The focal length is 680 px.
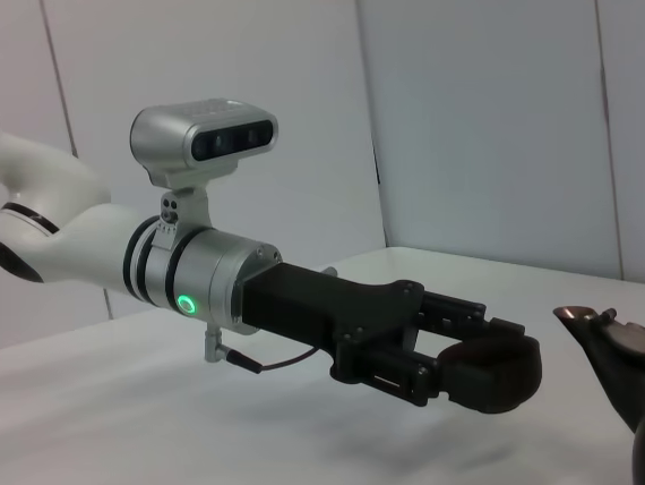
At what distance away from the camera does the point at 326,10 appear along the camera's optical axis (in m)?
0.907

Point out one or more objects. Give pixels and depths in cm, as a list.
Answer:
- spout (586, 329): 29.9 cm

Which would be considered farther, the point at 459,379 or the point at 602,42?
the point at 602,42

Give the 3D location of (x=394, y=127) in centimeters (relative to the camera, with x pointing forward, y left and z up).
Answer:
(93.5, -9.8, 15.7)

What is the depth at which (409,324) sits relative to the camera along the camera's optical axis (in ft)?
1.206

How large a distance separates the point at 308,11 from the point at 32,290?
0.483 meters

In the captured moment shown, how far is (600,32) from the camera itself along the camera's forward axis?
2.079 feet

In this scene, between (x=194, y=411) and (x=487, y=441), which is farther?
(x=194, y=411)

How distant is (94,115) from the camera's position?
767mm

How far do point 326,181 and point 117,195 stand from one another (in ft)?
0.937

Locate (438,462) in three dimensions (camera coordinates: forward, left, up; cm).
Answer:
(38.4, -6.5, -12.3)

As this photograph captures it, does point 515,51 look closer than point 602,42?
No

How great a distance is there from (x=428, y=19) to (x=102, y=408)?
57.1 cm

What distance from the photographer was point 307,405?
0.488 meters

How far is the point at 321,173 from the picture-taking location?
3.067 ft

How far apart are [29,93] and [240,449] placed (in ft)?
1.596

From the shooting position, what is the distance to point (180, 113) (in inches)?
14.71

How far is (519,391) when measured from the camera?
1.064 feet
